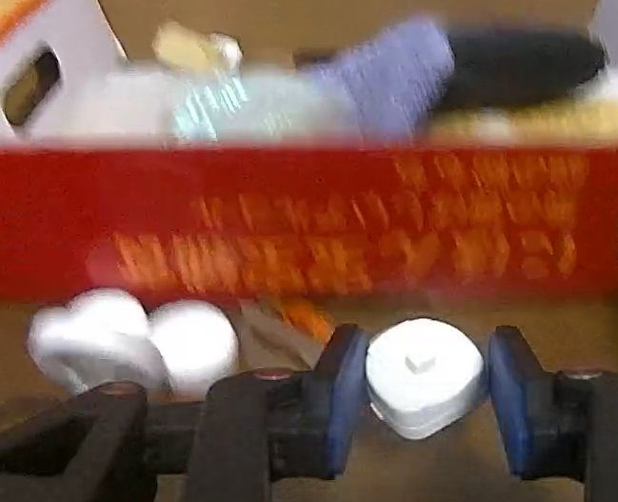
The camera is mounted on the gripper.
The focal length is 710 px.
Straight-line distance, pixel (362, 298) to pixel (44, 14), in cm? It comes to 22.8 centimetres.
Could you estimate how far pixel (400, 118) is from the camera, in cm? Around 22.3 centimetres.
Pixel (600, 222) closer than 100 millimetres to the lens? No
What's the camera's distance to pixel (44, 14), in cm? I'd estimate 33.7 centimetres.
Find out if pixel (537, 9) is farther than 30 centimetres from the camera Yes
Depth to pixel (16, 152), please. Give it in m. Approximately 0.209 metres.
